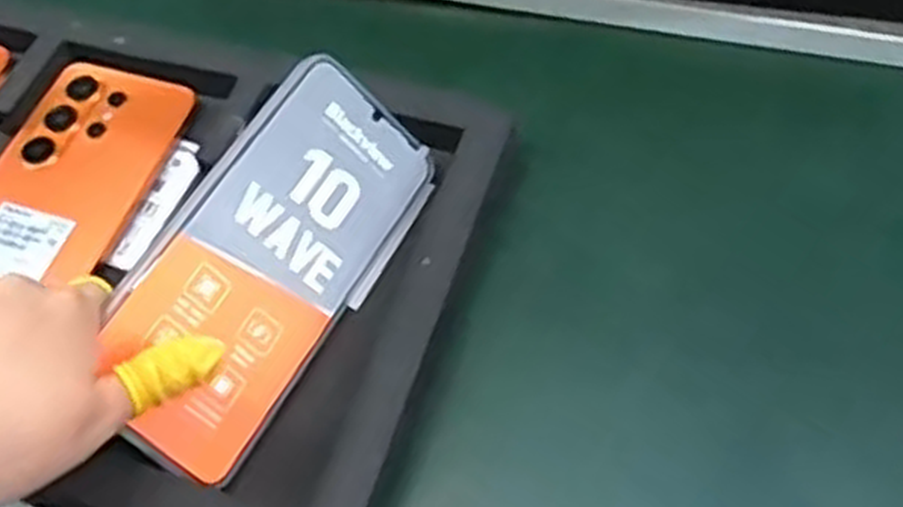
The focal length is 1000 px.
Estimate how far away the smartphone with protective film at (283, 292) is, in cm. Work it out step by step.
Endpoints: (381, 105), (131, 442)
Actual size ≈ 17.1 cm
Size in the image = √((381 − 131)² + (442 − 105)²) = 420 px
Distance = focal length × actual size / size in the image = 1000 × 17.1 / 420 = 40.7 cm
